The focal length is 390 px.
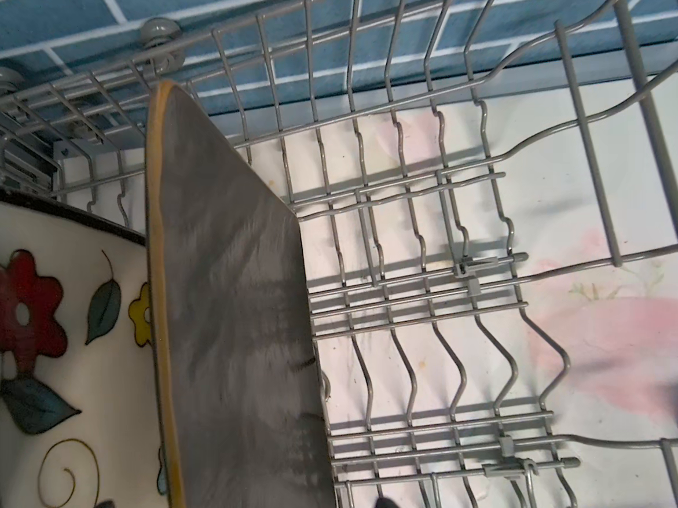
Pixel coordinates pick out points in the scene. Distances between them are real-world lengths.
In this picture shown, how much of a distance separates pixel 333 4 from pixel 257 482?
26.4 cm

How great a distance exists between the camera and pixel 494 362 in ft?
1.008

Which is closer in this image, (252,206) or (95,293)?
(95,293)

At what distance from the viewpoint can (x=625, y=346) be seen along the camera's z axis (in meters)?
0.315

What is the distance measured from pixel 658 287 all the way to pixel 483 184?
12.7cm

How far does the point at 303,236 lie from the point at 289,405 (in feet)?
0.462

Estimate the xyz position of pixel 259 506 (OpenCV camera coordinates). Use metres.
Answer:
(-0.031, 0.093, 0.143)

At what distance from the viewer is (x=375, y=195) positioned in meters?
0.327

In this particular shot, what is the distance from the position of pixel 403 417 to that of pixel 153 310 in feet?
0.802

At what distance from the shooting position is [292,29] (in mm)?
277

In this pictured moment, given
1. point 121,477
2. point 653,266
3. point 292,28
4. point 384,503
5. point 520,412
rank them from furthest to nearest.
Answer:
point 653,266 > point 520,412 > point 292,28 > point 121,477 > point 384,503

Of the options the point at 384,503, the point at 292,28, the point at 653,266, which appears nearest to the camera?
the point at 384,503

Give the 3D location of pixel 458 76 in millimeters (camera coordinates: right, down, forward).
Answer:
(87, -129, 349)

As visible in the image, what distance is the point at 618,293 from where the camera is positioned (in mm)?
321

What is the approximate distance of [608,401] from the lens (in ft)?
1.011

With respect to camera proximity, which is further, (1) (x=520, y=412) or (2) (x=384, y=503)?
(1) (x=520, y=412)

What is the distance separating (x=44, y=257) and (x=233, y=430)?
9.3 cm

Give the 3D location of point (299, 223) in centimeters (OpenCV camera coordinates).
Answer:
(-3.5, -2.2, 31.6)

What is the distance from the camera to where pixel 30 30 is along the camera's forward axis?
0.745 feet

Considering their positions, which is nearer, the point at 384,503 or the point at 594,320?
the point at 384,503

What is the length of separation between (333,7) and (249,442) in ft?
0.827

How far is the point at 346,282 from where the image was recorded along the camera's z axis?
1.026 ft

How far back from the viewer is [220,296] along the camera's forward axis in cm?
13.3
